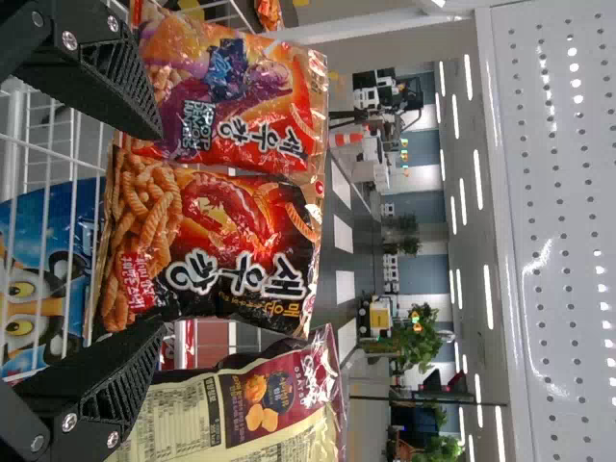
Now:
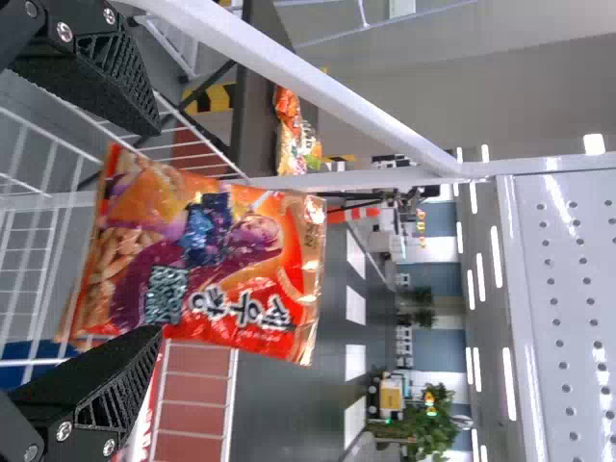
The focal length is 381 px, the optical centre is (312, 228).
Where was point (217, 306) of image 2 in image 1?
[242, 134]
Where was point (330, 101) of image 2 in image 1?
out of view
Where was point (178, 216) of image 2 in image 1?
[201, 57]
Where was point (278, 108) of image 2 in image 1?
[261, 13]
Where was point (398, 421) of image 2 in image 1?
[387, 337]
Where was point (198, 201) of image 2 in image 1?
[217, 45]
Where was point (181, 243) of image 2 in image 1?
[206, 81]
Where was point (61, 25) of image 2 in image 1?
on the gripper
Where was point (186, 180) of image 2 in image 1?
[204, 27]
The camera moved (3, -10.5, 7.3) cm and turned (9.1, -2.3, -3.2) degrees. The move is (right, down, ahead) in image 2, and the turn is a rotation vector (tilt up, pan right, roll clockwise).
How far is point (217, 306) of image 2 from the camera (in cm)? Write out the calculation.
In image 1: (242, 134)
Lens distortion: small
Without the rotation = (242, 134) rotated by (-9.1, 2.3, 3.2) degrees = (263, 193)
Disparity in y = 193 - 306 = -113 px
Pixels from centre = 193 - 228 = -35 px
Depth = (focal length × move down - pixels from centre × move ahead) / disparity = (381 × (-10.5) - (-35) × 7.3) / (-113) = (-4000.5 - (-255.5)) / (-113) = -3745 / (-113) = 33.1 cm
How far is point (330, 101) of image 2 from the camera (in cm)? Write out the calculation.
In image 1: out of view, so can't triangulate
Estimated depth ≈ 24.5 cm
